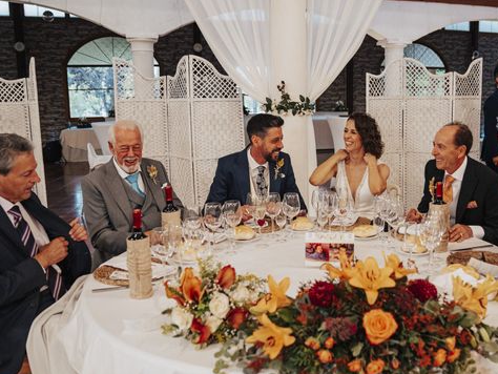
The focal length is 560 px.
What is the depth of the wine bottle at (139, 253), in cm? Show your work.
Opposite edges: (135, 208), (142, 299)
Actual size ≈ 30.7 cm
Size in the image = √((142 − 135)² + (299 − 208)²) = 91 px
Depth = focal length × actual size / size in the image = 560 × 30.7 / 91 = 188.9 cm
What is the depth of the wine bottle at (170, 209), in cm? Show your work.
Opposite edges: (169, 184), (171, 227)
Actual size ≈ 17.0 cm
Size in the image = √((171 − 169)² + (227 − 184)²) = 43 px
Depth = focal length × actual size / size in the image = 560 × 17.0 / 43 = 221.4 cm
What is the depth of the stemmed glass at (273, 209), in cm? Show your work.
Opposite edges: (273, 192), (273, 231)
Actual size ≈ 18.4 cm
Size in the image = 231 − 192 = 39 px
Depth = focal length × actual size / size in the image = 560 × 18.4 / 39 = 264.2 cm
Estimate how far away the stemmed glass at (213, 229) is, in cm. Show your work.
Opposite edges: (212, 203), (212, 251)
Actual size ≈ 21.4 cm
Size in the image = 251 − 203 = 48 px
Depth = focal length × actual size / size in the image = 560 × 21.4 / 48 = 249.7 cm
